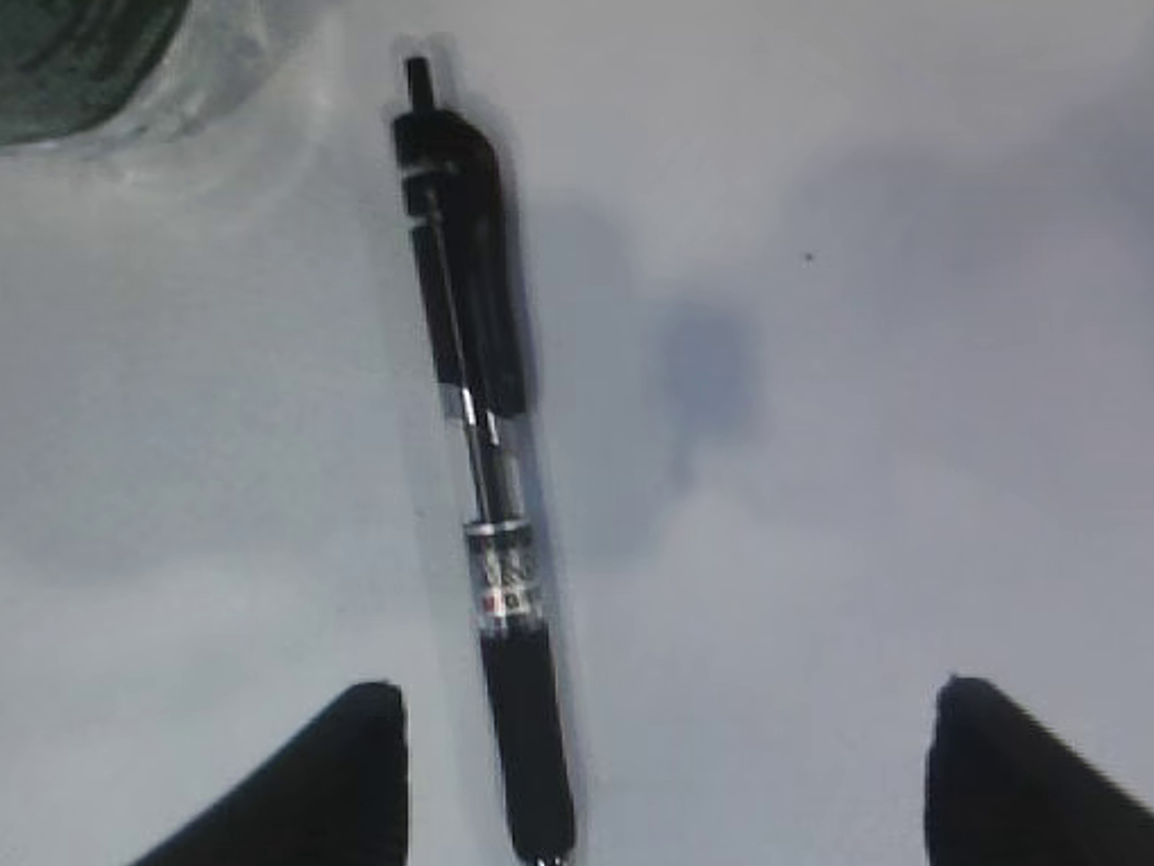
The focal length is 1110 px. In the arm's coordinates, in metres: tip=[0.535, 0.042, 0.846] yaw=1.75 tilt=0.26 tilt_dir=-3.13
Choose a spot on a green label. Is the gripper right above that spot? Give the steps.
Green label: at (37, 44)
Where the gripper would land: (645, 605)
Gap right in the image: about -0.073 m
Gap up in the image: about 0.078 m
Image right, in the arm's axes = (cos(yaw), sin(yaw)) = (cos(1.75), sin(1.75)) = (-0.178, 0.984)
Image up, in the arm's axes = (-sin(yaw), cos(yaw)) = (-0.984, -0.178)
Move = gap right * image right + gap up * image up = -0.073 * (-0.178, 0.984) + 0.078 * (-0.984, -0.178) = (-0.064, -0.086) m
Goal = tip + move = (0.535, 0.042) + (-0.064, -0.086) = (0.471, -0.044) m
Distance to move = sqrt((-0.064)^2 + (-0.086)^2) = 0.107 m
Lined up (within 0.02 m)? 0.107 >= 0.02, so no
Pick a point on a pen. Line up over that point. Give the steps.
Pen: at (445, 157)
Where the gripper would land: (645, 605)
Gap right in the image: about -0.033 m
Gap up in the image: about 0.073 m
Image right, in the arm's axes = (cos(yaw), sin(yaw)) = (cos(1.75), sin(1.75)) = (-0.178, 0.984)
Image up, in the arm's axes = (-sin(yaw), cos(yaw)) = (-0.984, -0.178)
Move = gap right * image right + gap up * image up = -0.033 * (-0.178, 0.984) + 0.073 * (-0.984, -0.178) = (-0.066, -0.045) m
Goal = tip + move = (0.535, 0.042) + (-0.066, -0.045) = (0.469, -0.003) m
Distance to move = sqrt((-0.066)^2 + (-0.045)^2) = 0.080 m
Lined up before moving (within 0.02 m)? 0.080 >= 0.02, so no
